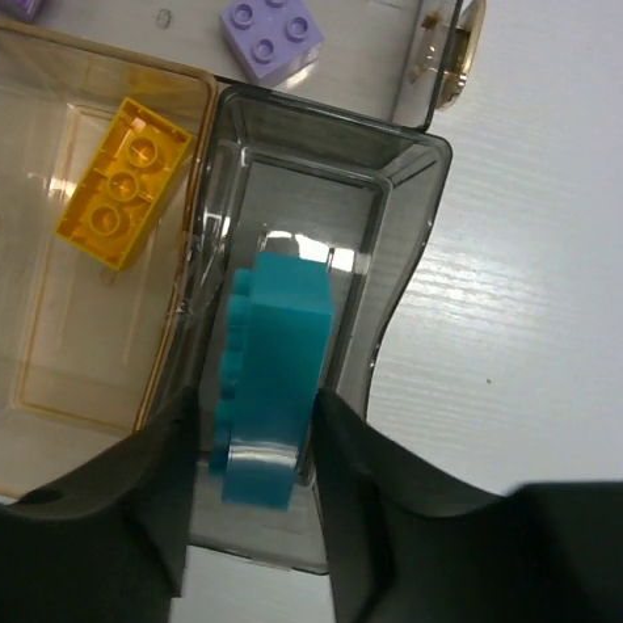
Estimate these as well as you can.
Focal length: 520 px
Turn the image upside down: which of the purple brick at column 270, row 32 or the teal-blue brick at column 276, row 367 would now appear lower? -> The purple brick.
If this photo were mirrored horizontally, which would appear on the left, the purple brick at column 270, row 32 or the yellow brick at column 125, row 181? -> The purple brick.
Of two statements, 'the yellow brick at column 125, row 181 is left of the centre' and 'the yellow brick at column 125, row 181 is right of the centre', which is false, the second or the first? -> The second.
If this image loads line by line from the bottom up, which of the yellow brick at column 125, row 181 or the purple brick at column 270, row 32 appears on screen first? -> The yellow brick.
